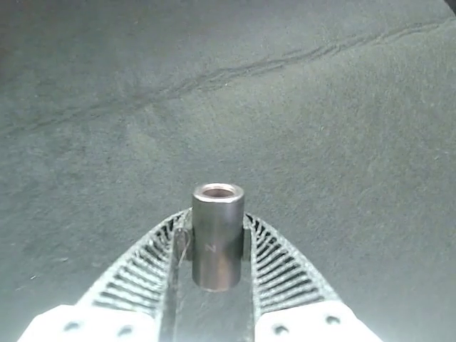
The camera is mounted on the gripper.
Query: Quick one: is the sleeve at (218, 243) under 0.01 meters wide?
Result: No
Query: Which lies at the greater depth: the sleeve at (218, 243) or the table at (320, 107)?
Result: The table
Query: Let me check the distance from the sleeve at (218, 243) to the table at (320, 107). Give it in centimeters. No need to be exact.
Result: 22 centimeters
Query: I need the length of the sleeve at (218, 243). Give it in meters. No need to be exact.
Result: 0.04 meters
